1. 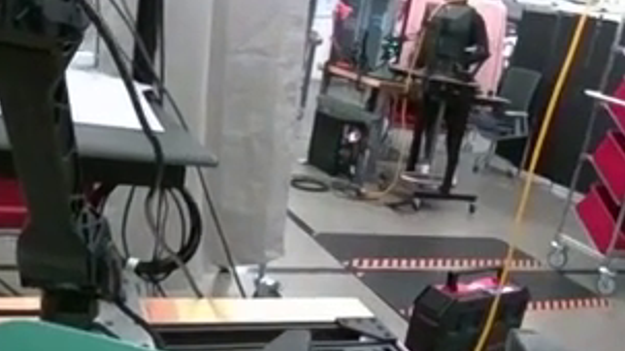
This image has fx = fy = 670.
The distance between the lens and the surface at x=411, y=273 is 3.47 m.
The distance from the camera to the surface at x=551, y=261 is 4.00 m.
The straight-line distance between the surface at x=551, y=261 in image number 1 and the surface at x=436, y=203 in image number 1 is 1.12 m.
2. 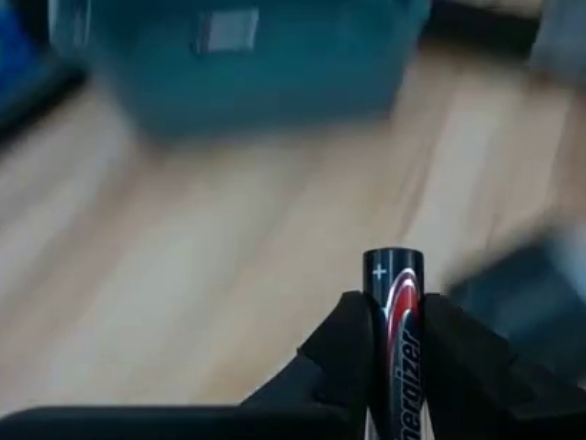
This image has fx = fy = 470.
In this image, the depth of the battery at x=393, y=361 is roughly 0.09 m.
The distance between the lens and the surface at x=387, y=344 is 0.09 m.
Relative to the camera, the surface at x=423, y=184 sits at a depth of 0.28 m.
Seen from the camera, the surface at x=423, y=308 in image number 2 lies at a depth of 0.09 m.
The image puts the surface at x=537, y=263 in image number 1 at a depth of 3.97 m.
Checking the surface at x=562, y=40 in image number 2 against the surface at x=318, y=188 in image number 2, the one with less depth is the surface at x=318, y=188 in image number 2.
